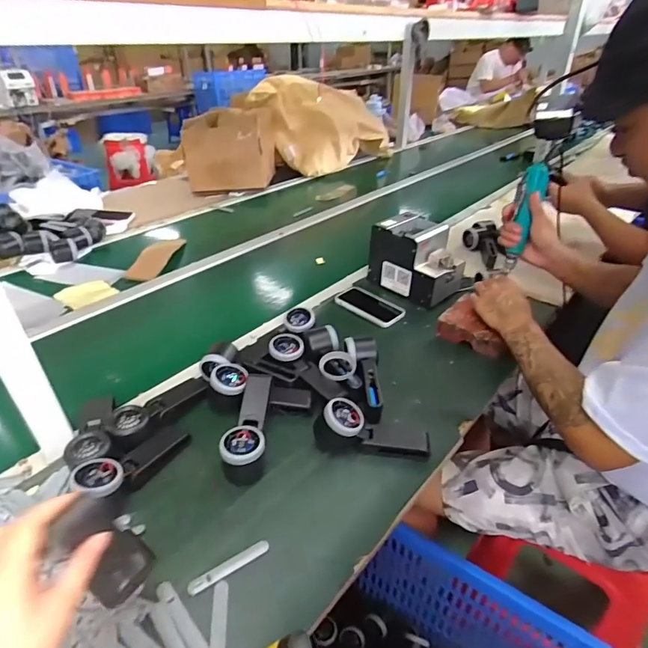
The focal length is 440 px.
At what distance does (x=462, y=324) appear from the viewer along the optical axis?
86.8 centimetres

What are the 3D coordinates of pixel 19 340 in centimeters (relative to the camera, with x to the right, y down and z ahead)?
(-36.1, 1.9, 52.7)

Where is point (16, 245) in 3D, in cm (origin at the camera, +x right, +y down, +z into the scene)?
(-81.1, -20.6, 117.0)

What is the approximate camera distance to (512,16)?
1237mm

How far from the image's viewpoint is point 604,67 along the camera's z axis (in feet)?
1.820

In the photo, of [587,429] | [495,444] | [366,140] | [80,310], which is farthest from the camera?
[366,140]

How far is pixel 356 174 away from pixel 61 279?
1.344 m

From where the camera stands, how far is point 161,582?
0.488 meters

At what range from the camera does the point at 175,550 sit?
0.519 m

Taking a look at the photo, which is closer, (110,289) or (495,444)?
(110,289)

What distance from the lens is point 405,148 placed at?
240.0 centimetres

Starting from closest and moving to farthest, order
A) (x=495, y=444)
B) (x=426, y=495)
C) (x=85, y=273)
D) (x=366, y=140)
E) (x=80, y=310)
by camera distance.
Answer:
1. (x=426, y=495)
2. (x=80, y=310)
3. (x=85, y=273)
4. (x=495, y=444)
5. (x=366, y=140)

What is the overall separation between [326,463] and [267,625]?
0.712ft

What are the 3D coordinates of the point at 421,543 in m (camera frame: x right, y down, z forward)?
(0.198, 0.446, 0.901)

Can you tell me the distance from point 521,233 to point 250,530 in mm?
690

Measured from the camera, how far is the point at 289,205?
1.909 metres

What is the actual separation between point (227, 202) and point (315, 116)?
56.3cm

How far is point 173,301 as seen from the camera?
3.523ft

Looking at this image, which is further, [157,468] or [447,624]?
[447,624]

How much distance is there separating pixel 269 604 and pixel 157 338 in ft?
2.270

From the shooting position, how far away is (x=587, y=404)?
1.952ft

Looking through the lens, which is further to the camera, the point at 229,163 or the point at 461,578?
the point at 229,163

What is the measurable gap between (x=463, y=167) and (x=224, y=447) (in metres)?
2.332
